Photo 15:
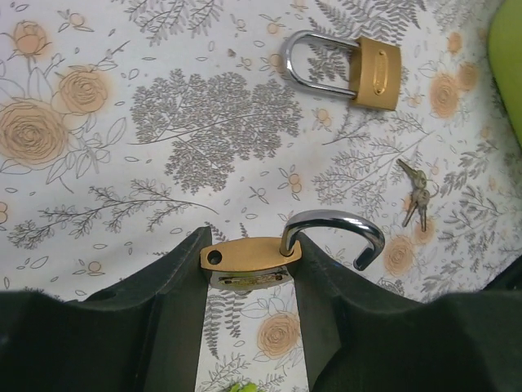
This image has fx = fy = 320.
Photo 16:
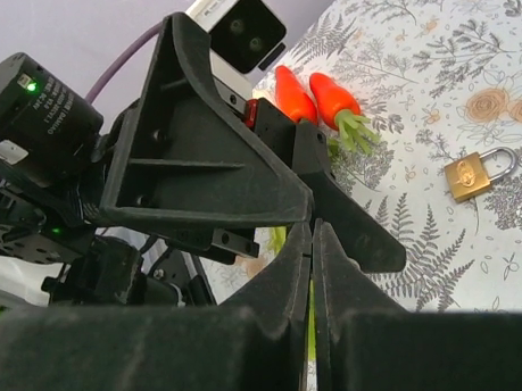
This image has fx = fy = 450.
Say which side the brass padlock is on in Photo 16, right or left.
Right.

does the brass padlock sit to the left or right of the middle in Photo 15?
Right.

